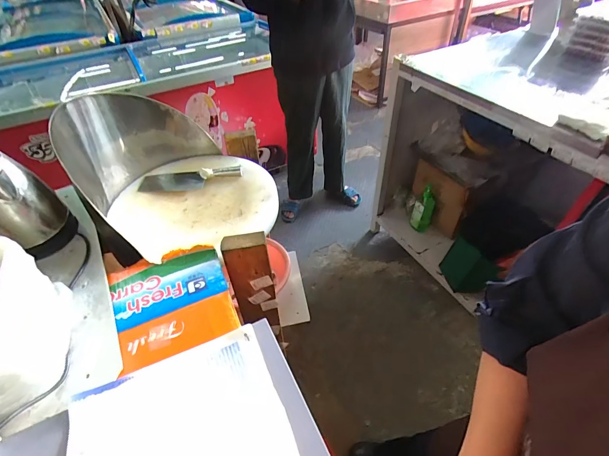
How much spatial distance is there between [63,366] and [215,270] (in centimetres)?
31.1

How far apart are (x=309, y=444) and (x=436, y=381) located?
102.8cm

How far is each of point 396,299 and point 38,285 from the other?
4.648ft

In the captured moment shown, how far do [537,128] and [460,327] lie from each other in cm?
94.1

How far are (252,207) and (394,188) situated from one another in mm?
1105

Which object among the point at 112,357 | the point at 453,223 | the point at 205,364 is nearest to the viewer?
the point at 205,364

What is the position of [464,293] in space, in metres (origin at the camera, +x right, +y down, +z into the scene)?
(0.689, 0.281, 1.418)

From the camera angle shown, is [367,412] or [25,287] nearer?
[25,287]

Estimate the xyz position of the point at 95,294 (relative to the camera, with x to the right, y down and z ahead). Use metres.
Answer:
(-0.439, 0.140, 0.689)

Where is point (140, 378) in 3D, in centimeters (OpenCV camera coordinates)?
(-26.6, 24.4, 53.2)

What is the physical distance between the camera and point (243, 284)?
0.83 m

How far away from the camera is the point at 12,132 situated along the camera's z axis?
143.6cm

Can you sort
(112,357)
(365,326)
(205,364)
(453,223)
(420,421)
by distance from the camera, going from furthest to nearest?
(453,223), (365,326), (420,421), (112,357), (205,364)

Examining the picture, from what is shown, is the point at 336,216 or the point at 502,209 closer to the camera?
the point at 502,209

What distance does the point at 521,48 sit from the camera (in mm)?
1352

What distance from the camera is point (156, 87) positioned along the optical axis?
1636mm

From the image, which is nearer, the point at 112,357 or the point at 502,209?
the point at 112,357

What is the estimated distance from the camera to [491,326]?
356 mm

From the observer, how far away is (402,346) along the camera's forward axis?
4.742 feet

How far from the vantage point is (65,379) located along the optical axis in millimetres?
571

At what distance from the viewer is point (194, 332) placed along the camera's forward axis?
2.037ft

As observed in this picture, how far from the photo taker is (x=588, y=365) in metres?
0.20

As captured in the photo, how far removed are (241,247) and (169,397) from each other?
32.1 cm
